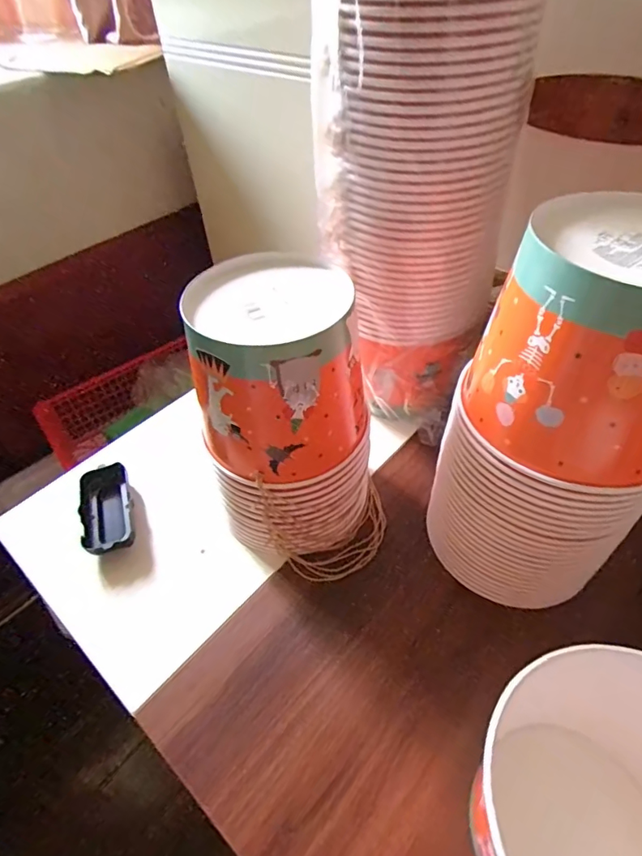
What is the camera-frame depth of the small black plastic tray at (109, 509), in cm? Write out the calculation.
Edge pixels: (101, 466), (109, 552)
True span across the view ~ 9.2 cm
Span in pixels = sqrt((109 - 101)**2 + (552 - 466)**2) = 86 px
Focal length ~ 480 px
Depth = focal length * true span / span in pixels = 480 * 9.2 / 86 = 51.3 cm
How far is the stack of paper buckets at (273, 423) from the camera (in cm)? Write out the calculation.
Edge pixels: (261, 254), (298, 554)
True span across the view ~ 28.1 cm
Span in pixels = sqrt((298 - 261)**2 + (554 - 254)**2) = 302 px
Depth = focal length * true span / span in pixels = 480 * 28.1 / 302 = 44.7 cm
